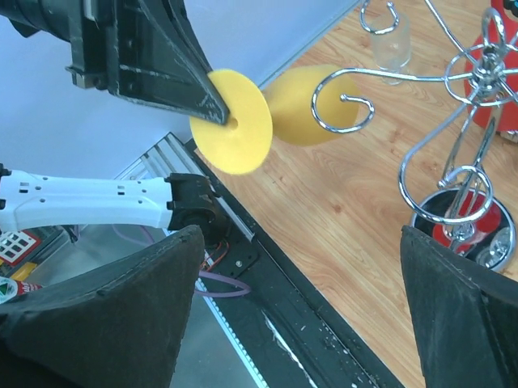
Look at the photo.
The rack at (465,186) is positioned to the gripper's right.
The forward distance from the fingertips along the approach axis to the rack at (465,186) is 15.9 cm.
